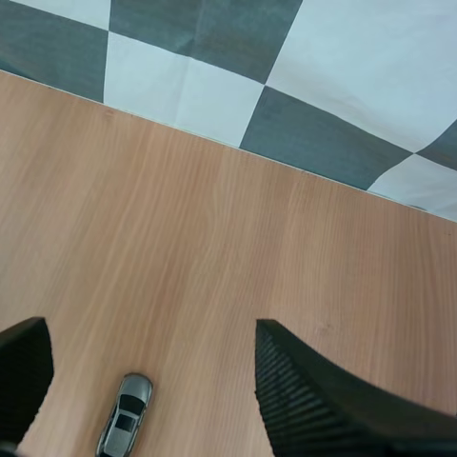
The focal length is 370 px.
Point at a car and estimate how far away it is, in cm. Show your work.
Position in the image: (117, 440)
Endpoints: (111, 413), (140, 423)
Size in pixels = sqrt((140 - 111)**2 + (423 - 413)**2) = 31 px
Actual size ~ 2.4 cm
Distance from the camera = focal length * actual size / size in pixels = 370 * 2.4 / 31 = 28.6 cm
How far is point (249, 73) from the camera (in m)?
0.342
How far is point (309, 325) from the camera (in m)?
0.356
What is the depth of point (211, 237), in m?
0.370
